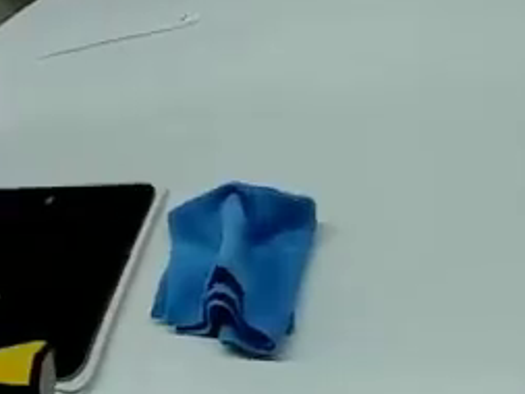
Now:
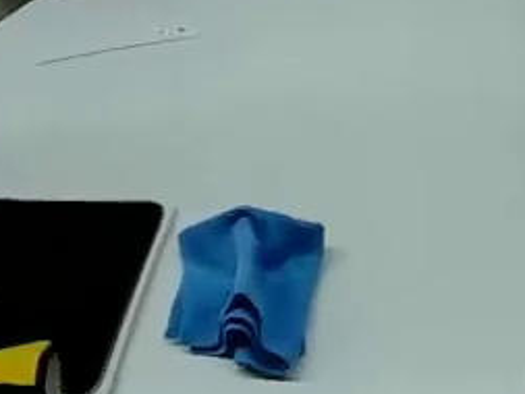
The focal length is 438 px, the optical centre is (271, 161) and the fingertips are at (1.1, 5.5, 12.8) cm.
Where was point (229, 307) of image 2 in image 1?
[211, 282]
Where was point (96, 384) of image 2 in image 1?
[81, 365]
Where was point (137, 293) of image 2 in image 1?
[126, 274]
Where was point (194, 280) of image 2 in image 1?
[181, 259]
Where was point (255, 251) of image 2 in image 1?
[242, 225]
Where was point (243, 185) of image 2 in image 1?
[236, 164]
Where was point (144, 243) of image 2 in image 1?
[134, 225]
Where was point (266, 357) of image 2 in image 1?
[250, 335]
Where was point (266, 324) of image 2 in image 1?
[250, 299]
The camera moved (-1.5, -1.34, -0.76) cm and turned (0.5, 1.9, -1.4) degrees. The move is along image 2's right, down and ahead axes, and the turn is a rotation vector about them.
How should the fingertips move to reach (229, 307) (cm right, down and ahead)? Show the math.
In image 1: (211, 282)
Lens distortion: small
Corrected for the turn = (211, 282) rotated by (-0.5, -1.9, 1.4) degrees = (193, 285)
Shift in x = 193 - 229 = -36 px
Pixels from centre = 193 - 271 = -78 px
Depth = (focal length · move right - pixels from centre · move ahead) / shift = (438 · (-1.5) - (-78) · (-0.76)) / (-36) = (-657 - 59.28) / (-36) = -716.28 / (-36) = 19.9 cm
Right of the camera ≈ -2.0 cm
Down from the camera ≈ 6.9 cm
Offset = (right, down, depth) - fingertips = (-2.0, 6.9, 19.9) - (1.1, 5.5, 12.8) = (-3.1, 1.4, 7.1) cm
If I closed now, would that point be between the fingertips? no
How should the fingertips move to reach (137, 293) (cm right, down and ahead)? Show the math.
In image 1: (126, 274)
Lens distortion: significant, but it mostly cancels in the depth
Corrected for the turn = (126, 274) rotated by (-0.5, -1.9, 1.4) degrees = (107, 276)
Shift in x = 107 - 137 = -30 px
Pixels from centre = 107 - 271 = -164 px
Depth = (focal length · move right - pixels from centre · move ahead) / shift = (438 · (-1.5) - (-164) · (-0.76)) / (-30) = (-657 - 124.64) / (-30) = -781.64 / (-30) = 26.1 cm
Right of the camera ≈ -8.5 cm
Down from the camera ≈ 8.4 cm
Offset = (right, down, depth) - fingertips = (-8.5, 8.4, 26.1) - (1.1, 5.5, 12.8) = (-9.6, 2.9, 13.3) cm
If I closed now, would that point be between the fingertips? no
